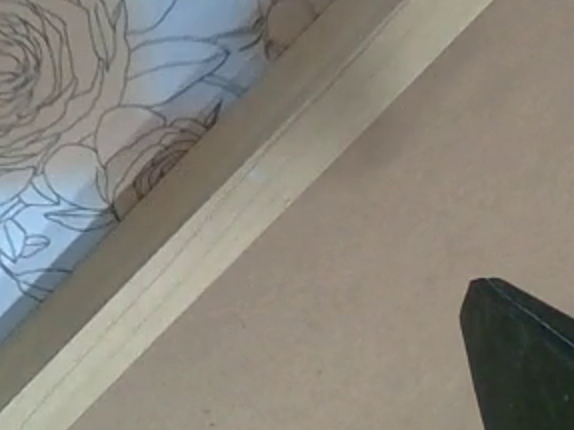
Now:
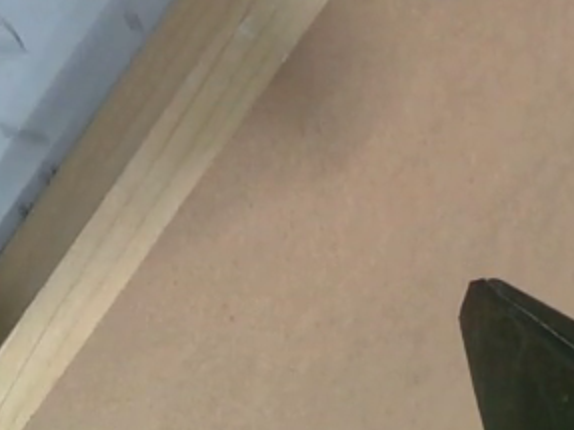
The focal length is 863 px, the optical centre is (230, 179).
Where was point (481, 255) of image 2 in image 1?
out of view
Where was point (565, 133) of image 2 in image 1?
out of view
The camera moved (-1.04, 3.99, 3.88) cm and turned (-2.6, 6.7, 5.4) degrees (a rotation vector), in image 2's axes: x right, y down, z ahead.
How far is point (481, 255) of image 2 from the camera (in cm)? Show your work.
Match in image 1: out of view, so can't triangulate
Estimated depth ≈ 21.7 cm
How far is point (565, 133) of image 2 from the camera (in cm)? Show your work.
Match in image 1: out of view, so can't triangulate
Estimated depth ≈ 21.2 cm
